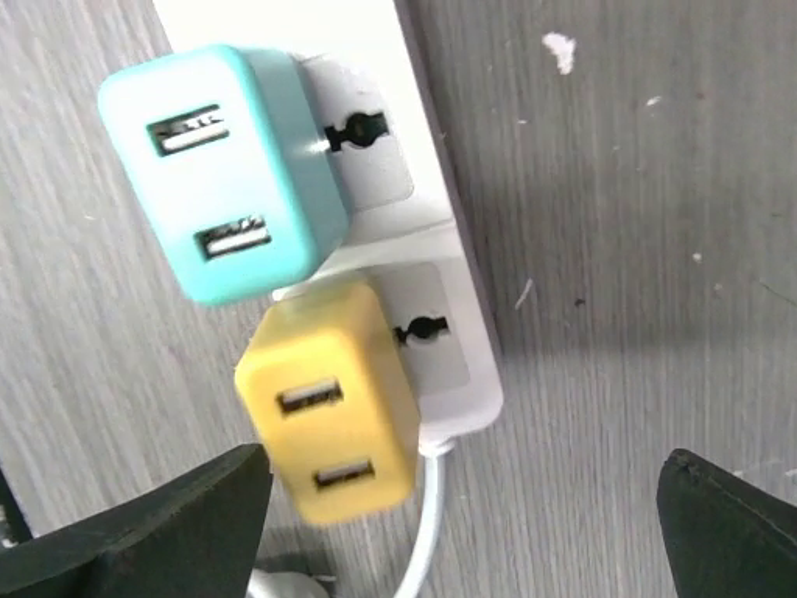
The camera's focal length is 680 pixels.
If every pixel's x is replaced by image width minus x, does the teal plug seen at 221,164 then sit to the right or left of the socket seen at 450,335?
Right.
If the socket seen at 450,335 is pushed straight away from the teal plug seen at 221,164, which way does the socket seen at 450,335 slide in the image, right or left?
Right.
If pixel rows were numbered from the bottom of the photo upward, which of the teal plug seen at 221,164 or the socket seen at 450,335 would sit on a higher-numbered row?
The teal plug.
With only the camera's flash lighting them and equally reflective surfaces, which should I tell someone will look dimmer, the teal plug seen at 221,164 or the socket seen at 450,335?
The socket.
